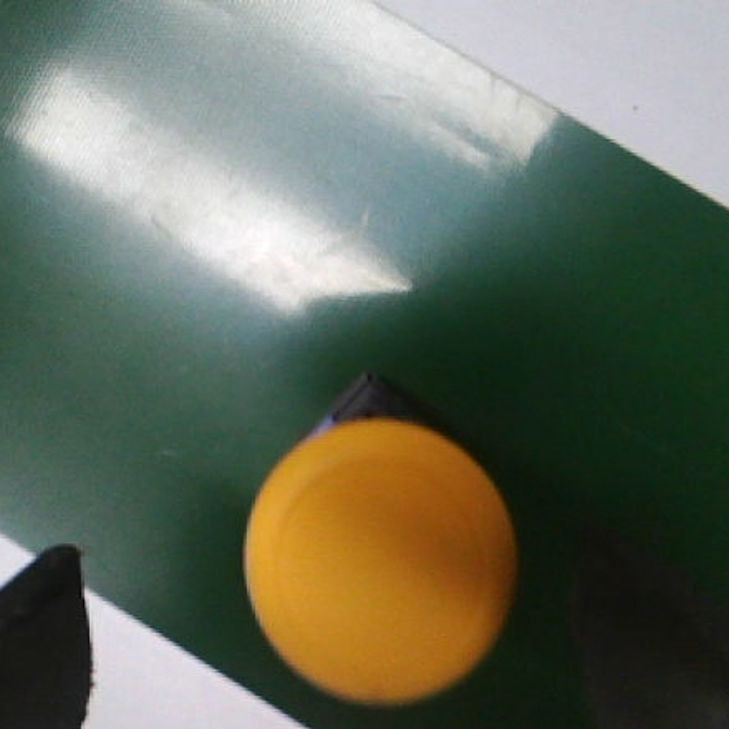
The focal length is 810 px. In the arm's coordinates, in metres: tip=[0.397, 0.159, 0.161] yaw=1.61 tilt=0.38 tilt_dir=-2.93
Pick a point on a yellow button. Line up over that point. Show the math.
Yellow button: at (381, 550)
Where the gripper would land: (338, 600)
Offset right in the picture ≈ 0.007 m
Offset up in the picture ≈ 0.009 m
Picture right, in the arm's axes = (cos(yaw), sin(yaw)) = (cos(1.61), sin(1.61)) = (-0.039, 0.999)
Picture up, in the arm's axes = (-sin(yaw), cos(yaw)) = (-0.999, -0.039)
Move = offset right × picture right + offset up × picture up = 0.007 × (-0.039, 0.999) + 0.009 × (-0.999, -0.039) = (-0.009, 0.007) m
New position = tip + move = (0.397, 0.159) + (-0.009, 0.007) = (0.388, 0.166) m
Distance to move = √((-0.009)² + 0.007²) = 0.011 m
Lined up before the move (within 0.02 m)? 0.011 < 0.02, so yes
